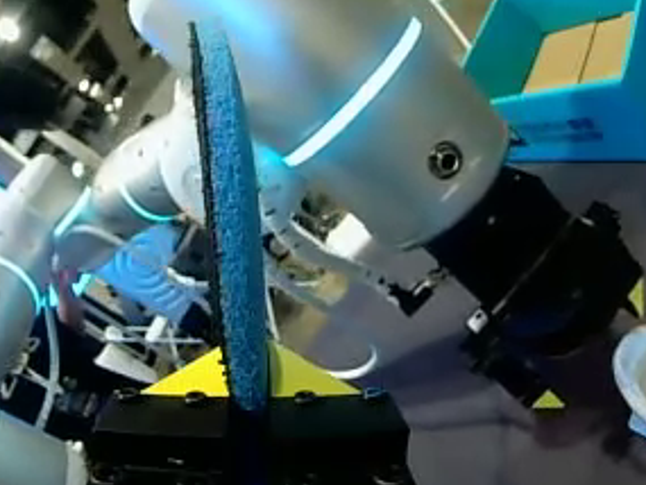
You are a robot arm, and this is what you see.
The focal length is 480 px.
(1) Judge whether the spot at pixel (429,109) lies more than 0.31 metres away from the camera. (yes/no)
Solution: No.
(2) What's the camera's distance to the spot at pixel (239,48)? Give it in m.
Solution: Around 0.182 metres.
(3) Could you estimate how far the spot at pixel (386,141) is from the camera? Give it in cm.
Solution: Around 19.8 centimetres.
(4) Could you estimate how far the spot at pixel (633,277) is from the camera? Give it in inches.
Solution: Around 10.1 inches.
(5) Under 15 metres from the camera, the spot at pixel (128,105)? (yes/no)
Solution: Yes.
